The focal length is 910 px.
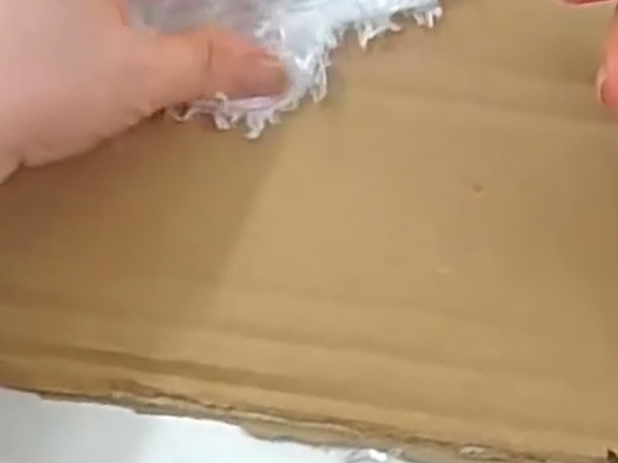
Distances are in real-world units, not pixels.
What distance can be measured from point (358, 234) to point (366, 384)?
0.05 meters

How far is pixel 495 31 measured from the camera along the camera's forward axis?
1.027ft

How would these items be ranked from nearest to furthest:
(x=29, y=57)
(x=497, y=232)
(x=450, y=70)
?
(x=29, y=57), (x=497, y=232), (x=450, y=70)

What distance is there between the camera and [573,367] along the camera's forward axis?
25.9cm

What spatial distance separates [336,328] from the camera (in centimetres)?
27.3

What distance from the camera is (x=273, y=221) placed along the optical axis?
290 millimetres

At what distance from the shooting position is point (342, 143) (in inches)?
11.76

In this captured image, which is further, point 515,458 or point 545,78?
point 545,78

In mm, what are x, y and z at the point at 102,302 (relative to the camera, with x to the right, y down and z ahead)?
(-60, 22, 287)

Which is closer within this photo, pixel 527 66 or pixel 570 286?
pixel 570 286

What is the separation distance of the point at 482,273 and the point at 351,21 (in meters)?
0.10

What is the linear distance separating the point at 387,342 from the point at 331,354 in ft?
0.06

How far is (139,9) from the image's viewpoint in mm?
324

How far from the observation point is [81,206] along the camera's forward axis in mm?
304

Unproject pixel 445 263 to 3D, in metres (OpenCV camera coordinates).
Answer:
(0.042, 0.010, 0.277)

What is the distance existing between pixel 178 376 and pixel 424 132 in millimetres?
108

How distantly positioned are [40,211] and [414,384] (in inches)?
5.13

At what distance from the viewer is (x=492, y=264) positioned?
0.902 feet

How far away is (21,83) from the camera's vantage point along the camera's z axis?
25.1 centimetres

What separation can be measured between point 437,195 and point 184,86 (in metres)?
0.09

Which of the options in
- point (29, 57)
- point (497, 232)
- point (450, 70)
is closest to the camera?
point (29, 57)

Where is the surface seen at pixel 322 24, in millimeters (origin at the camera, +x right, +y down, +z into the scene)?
(6, -70, 315)

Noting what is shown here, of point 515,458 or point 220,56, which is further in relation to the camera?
point 220,56
